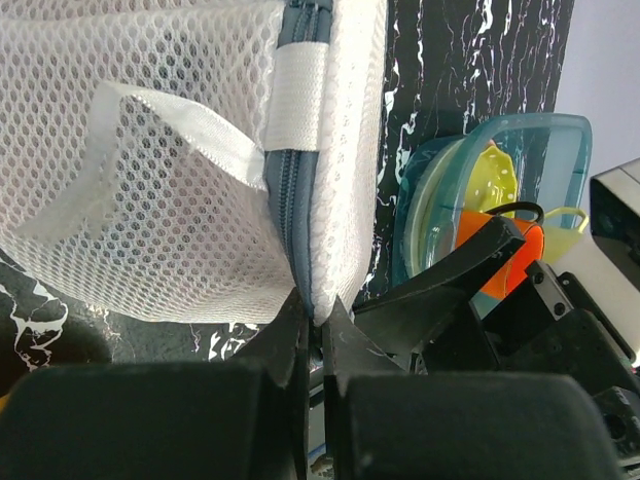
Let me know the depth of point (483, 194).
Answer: Estimated at 50.1 centimeters.
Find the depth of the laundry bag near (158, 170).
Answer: The camera is 12.1 centimeters from the laundry bag near (158, 170).
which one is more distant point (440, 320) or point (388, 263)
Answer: Point (388, 263), by depth.
